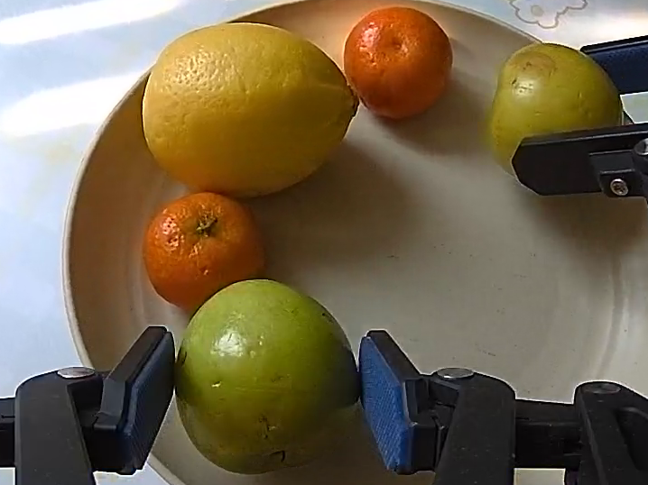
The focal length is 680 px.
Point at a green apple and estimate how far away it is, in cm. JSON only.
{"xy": [265, 378], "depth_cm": 13.5}
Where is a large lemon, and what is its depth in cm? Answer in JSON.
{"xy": [244, 110], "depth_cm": 19.0}
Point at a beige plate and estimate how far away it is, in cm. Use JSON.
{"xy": [591, 322], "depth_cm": 19.7}
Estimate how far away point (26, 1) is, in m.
0.291
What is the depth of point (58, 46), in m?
0.273
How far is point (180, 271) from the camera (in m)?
0.186
